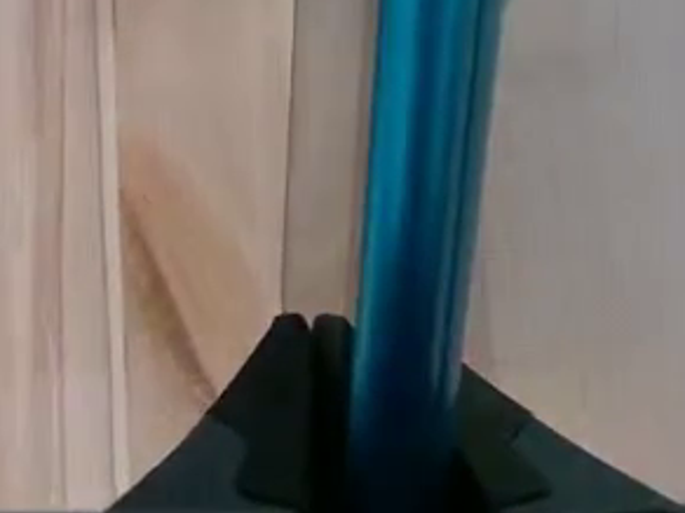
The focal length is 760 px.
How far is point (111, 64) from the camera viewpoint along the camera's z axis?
0.212 m

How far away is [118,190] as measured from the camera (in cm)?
20.6

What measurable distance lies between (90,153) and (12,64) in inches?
2.00

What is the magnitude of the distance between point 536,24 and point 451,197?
10.4 cm

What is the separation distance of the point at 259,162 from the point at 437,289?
12.5cm

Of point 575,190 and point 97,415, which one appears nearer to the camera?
point 575,190

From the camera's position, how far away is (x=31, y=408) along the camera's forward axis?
21.3 cm

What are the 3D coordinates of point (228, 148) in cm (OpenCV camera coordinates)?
(-2.9, -2.7, 18.8)

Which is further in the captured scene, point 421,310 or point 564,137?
point 564,137

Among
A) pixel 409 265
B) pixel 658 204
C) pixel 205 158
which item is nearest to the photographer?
pixel 409 265

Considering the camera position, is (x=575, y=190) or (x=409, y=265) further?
(x=575, y=190)

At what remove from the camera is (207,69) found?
0.194 m

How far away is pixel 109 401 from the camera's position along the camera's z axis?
0.199 meters

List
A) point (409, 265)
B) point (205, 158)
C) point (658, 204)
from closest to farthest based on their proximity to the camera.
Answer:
1. point (409, 265)
2. point (658, 204)
3. point (205, 158)

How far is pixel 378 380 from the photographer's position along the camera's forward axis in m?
0.066

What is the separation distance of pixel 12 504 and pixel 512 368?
149 millimetres

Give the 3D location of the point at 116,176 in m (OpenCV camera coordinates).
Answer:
(-0.062, -0.022, 0.207)

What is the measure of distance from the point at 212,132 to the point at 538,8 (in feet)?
0.273

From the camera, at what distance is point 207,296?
18.7 cm

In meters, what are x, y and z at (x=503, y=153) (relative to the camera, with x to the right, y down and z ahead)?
(0.031, -0.021, 0.154)

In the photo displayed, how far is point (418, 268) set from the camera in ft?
0.207

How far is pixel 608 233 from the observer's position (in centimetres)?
14.3
